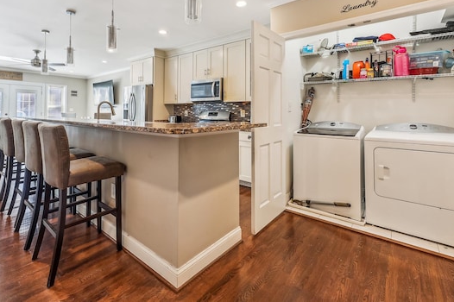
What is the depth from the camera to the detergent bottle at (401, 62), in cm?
249.6
